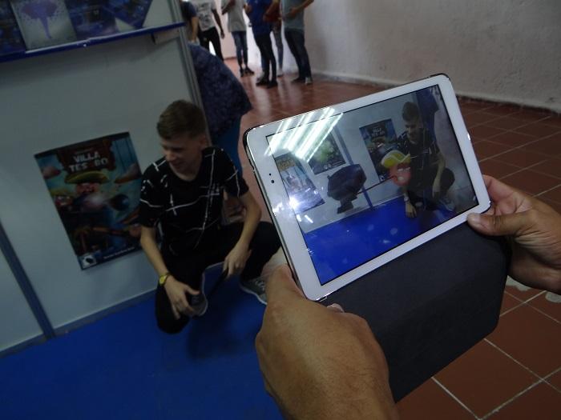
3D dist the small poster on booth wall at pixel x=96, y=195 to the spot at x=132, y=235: 0.27 m
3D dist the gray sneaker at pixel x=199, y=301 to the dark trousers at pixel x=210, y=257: 0.23 m
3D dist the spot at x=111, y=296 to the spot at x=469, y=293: 1.91 m
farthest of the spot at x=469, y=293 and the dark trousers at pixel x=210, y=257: The dark trousers at pixel x=210, y=257
